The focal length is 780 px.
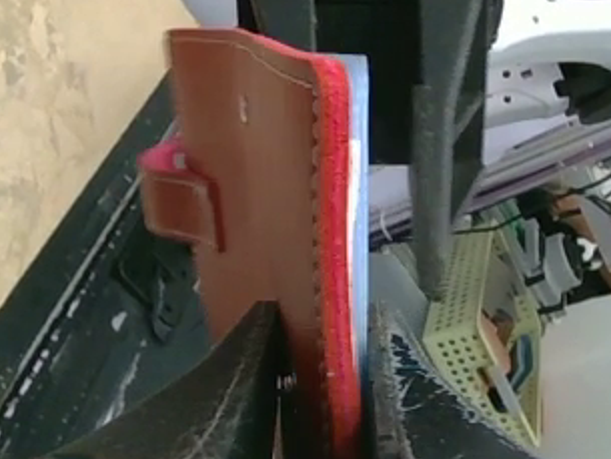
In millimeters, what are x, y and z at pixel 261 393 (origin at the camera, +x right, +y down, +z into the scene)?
(-6, 23, 112)

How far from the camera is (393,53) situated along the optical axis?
0.220 m

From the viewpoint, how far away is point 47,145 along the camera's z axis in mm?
585

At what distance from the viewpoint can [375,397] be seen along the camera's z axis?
0.098 metres

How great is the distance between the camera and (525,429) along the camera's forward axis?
1.011 m

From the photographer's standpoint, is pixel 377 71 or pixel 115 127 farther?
pixel 115 127

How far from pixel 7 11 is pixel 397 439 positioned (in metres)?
0.596

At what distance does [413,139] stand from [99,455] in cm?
11.5

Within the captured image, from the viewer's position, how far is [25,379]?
502 millimetres

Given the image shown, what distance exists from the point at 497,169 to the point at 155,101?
416mm

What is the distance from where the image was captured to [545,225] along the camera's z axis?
1623 millimetres

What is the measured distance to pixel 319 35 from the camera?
0.719ft

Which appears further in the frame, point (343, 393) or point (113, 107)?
point (113, 107)

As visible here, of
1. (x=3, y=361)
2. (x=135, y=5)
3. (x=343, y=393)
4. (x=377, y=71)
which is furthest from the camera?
(x=135, y=5)

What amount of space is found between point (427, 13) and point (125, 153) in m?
0.508

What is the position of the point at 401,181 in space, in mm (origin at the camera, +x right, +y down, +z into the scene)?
(122, -61, 977)

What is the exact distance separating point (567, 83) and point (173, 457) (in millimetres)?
506

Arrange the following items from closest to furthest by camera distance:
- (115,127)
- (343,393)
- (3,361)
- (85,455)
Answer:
1. (85,455)
2. (343,393)
3. (3,361)
4. (115,127)

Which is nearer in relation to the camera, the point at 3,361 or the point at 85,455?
the point at 85,455

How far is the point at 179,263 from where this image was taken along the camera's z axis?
0.649 metres

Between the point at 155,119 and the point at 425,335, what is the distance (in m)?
0.483

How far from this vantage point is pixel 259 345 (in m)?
0.119

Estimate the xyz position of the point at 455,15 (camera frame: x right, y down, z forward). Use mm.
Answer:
(37, -52, 186)
